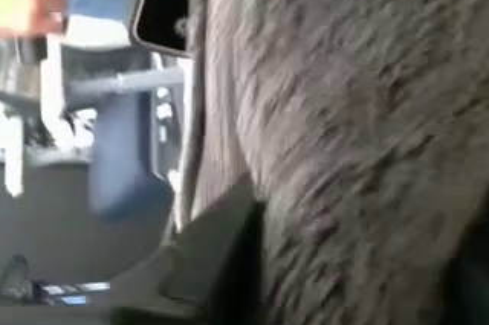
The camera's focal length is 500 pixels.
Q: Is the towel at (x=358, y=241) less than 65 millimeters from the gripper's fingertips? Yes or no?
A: Yes.
